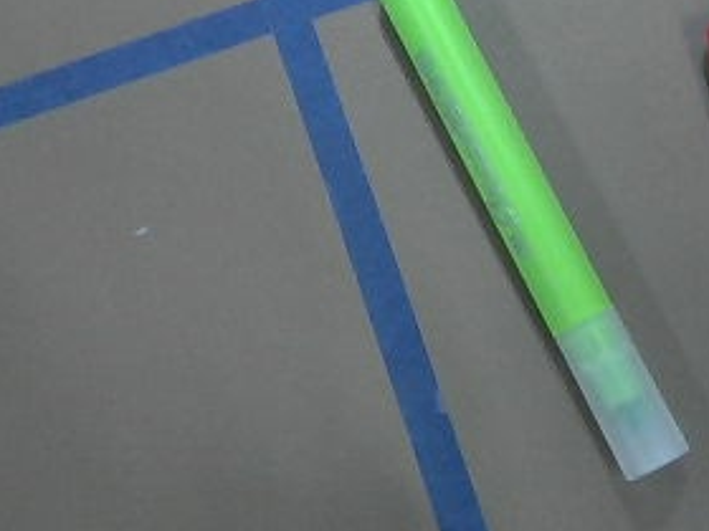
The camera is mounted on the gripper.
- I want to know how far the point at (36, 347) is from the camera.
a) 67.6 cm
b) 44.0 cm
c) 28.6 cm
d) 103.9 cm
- c)
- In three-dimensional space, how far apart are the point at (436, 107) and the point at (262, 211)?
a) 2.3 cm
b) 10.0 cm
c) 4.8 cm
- c)
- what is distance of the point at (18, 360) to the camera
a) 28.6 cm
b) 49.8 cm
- a)
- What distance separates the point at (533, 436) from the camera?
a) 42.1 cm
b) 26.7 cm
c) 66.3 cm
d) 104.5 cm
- b)
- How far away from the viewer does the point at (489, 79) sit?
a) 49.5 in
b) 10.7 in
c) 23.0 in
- b)
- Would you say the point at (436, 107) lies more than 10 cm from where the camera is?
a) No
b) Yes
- b)
